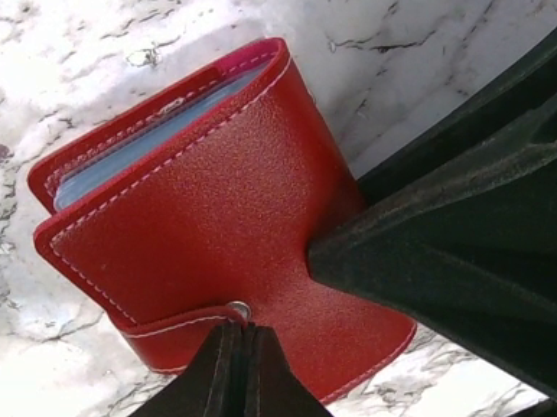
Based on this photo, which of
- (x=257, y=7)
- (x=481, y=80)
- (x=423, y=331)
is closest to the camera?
(x=257, y=7)

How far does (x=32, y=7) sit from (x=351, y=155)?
0.300 feet

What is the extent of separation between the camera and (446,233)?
0.123 meters

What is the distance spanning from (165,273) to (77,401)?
81mm

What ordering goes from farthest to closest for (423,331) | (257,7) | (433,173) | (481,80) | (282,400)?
1. (423,331)
2. (481,80)
3. (257,7)
4. (433,173)
5. (282,400)

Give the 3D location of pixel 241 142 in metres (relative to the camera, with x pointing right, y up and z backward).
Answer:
(-0.009, 0.015, -0.133)

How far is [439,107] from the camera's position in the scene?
6.69 inches

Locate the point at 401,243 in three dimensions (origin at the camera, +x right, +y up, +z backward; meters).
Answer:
(0.028, -0.008, -0.130)

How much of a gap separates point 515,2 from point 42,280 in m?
0.155

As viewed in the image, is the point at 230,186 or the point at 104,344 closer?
the point at 230,186

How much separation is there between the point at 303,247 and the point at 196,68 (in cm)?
5.4

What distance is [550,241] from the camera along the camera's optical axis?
4.40 inches

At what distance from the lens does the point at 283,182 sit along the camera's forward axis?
0.142m

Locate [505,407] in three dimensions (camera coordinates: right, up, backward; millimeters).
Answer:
(106, -92, -255)

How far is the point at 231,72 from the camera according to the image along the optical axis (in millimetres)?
146

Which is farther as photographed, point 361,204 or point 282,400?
point 361,204

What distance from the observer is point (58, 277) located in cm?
16.5

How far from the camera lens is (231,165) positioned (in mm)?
135

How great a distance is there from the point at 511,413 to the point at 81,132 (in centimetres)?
22.8

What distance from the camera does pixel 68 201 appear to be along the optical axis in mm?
140

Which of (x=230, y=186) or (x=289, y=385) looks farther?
(x=230, y=186)

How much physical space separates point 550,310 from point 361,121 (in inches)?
3.03

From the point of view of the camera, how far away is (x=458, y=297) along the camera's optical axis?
0.435 feet
